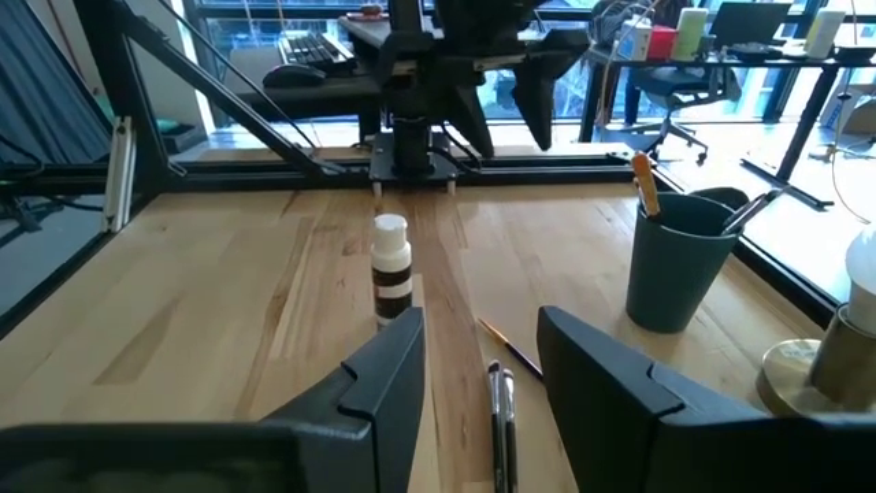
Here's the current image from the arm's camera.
(1) hand lined up w/ the small bottle located at (x=390, y=248) to within 2 in? Yes or no?
Solution: no
(2) How far away along the pointing direction is the small bottle located at (x=390, y=248) from the gripper fingertips?
Solution: 9.3 in
